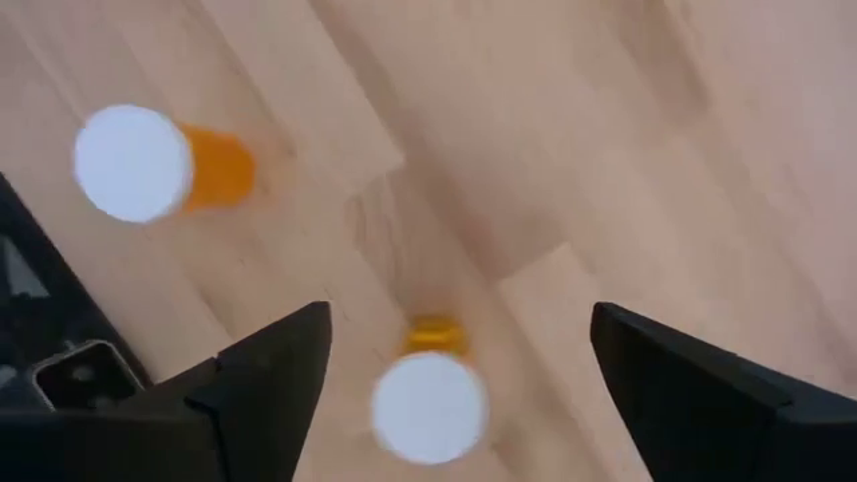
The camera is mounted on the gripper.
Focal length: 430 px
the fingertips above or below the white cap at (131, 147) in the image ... Below.
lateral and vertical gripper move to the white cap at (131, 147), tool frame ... 12.4 cm left, 3.3 cm up.
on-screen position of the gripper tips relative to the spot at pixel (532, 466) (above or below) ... Above.
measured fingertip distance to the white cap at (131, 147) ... 14.6 cm.
